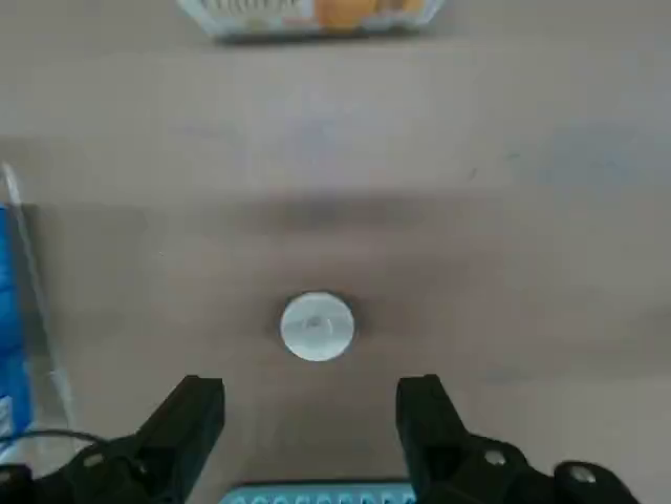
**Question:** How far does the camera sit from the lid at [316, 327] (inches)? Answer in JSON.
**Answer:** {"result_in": 13.6}

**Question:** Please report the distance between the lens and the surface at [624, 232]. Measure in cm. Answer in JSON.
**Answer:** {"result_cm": 33.5}

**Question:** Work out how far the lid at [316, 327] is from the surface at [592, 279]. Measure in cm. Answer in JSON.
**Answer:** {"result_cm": 24.0}

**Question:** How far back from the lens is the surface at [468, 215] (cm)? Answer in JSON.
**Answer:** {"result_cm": 32.9}

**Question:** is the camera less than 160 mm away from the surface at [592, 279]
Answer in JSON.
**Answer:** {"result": false}

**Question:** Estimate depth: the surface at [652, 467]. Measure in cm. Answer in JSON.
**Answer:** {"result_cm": 38.9}

